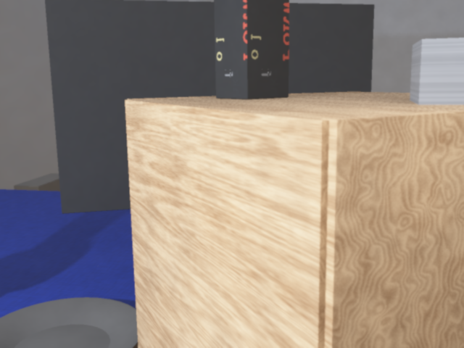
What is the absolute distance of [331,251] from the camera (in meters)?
0.21

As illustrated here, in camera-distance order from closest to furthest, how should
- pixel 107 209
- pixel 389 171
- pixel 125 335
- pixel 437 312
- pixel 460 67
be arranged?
pixel 389 171, pixel 437 312, pixel 460 67, pixel 125 335, pixel 107 209

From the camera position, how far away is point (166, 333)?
406 mm

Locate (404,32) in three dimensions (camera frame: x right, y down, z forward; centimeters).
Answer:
(100.9, -83.1, 295.4)

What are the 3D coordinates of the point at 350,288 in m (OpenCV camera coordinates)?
(0.050, 0.048, 0.213)

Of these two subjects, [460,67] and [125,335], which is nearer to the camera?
[460,67]

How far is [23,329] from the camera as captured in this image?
0.64m

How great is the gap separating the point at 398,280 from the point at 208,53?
72.4cm

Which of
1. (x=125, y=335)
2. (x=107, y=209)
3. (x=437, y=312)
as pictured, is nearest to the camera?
(x=437, y=312)

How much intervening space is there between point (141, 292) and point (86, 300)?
268mm

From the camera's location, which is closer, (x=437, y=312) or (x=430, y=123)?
(x=430, y=123)

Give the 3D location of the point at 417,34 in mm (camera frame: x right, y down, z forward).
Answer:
(1071, -807, 2914)

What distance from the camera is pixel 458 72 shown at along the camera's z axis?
289 mm

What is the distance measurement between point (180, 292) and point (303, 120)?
7.91 inches

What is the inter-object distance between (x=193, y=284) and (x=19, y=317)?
414mm

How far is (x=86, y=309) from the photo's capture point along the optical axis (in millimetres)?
682

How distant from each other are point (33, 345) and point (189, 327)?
34.4cm

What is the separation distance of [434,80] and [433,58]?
0.042 ft

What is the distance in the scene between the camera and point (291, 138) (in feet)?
0.72

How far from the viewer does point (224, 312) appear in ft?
0.98

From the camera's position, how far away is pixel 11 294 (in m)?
0.77

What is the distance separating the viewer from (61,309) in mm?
681

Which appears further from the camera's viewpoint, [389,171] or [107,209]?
[107,209]
